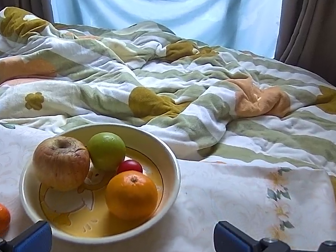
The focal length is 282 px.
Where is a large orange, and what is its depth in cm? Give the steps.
Location: (132, 195)
Edges: (104, 197), (158, 197)
Size in the image = 158 − 104 = 54 px
True size ≈ 5.9 cm
Depth = focal length × true size / size in the image = 282 × 5.9 / 54 = 30.8 cm
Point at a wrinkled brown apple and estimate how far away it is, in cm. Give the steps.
Location: (61, 162)
Edges: (32, 163), (90, 163)
Size in the image = 90 − 32 = 58 px
True size ≈ 6.8 cm
Depth = focal length × true size / size in the image = 282 × 6.8 / 58 = 33.1 cm
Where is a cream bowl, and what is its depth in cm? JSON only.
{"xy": [173, 167], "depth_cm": 33.8}
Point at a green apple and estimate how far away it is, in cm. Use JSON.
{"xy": [107, 150], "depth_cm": 34.5}
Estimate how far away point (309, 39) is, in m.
1.014
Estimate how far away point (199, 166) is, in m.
0.404
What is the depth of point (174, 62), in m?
1.048
